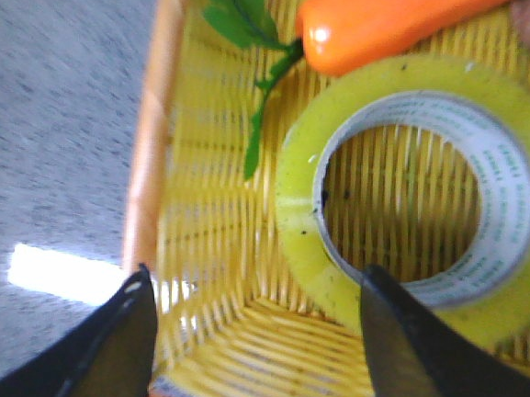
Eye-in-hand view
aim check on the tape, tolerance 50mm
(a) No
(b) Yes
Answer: a
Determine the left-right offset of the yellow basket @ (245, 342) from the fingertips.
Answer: Left by 3mm
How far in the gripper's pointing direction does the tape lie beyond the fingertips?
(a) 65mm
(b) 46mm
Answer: b
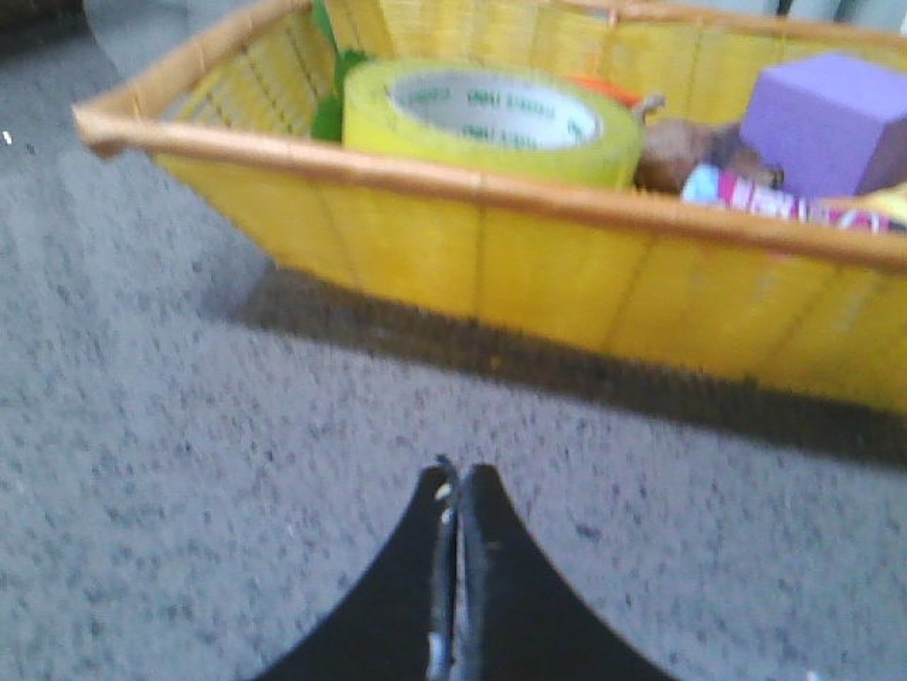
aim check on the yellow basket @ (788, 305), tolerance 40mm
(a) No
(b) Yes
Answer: a
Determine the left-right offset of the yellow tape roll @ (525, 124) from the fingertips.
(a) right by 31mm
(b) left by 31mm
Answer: a
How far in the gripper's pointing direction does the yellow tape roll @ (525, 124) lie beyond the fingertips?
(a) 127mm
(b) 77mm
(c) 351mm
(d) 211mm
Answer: d
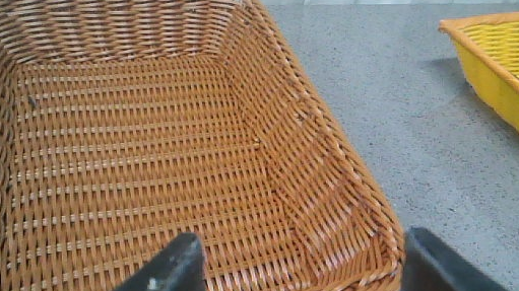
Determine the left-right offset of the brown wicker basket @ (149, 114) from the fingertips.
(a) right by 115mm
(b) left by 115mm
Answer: b
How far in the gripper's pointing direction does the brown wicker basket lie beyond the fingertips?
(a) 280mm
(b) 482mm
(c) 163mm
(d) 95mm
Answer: a
